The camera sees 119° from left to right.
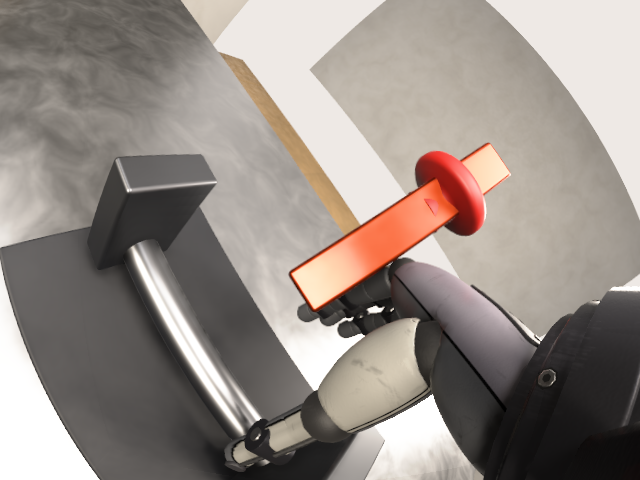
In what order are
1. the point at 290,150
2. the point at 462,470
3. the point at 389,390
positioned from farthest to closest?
the point at 290,150, the point at 462,470, the point at 389,390

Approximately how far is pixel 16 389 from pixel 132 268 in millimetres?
119

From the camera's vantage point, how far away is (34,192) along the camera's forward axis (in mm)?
165

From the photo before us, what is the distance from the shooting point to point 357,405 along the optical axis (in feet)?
0.244

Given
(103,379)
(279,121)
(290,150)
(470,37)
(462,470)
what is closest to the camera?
(103,379)

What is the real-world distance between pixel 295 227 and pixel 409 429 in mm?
310

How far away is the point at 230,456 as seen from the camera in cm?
9.5

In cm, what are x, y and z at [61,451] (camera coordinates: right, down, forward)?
(-15.0, 12.3, 10.2)

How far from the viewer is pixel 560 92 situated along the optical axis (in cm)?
311.2

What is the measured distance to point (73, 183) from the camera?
0.197m

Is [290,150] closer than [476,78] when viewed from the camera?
Yes

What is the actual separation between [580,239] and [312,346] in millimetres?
4934

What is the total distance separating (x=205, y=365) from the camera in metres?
0.120

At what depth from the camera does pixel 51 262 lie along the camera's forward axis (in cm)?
10.9

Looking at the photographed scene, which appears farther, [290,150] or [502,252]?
[502,252]

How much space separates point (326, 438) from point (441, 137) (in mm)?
4749

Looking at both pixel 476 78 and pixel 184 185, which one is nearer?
pixel 184 185

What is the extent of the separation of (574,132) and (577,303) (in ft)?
8.463

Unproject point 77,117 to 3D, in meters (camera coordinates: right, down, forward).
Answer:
(-0.243, -0.123, 0.224)

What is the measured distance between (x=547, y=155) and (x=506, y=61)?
150.2 cm

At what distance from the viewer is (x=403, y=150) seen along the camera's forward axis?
450.0 centimetres

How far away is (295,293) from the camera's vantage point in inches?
13.15

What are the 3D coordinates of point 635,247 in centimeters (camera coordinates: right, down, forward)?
(477.6, 11.4, 290.0)
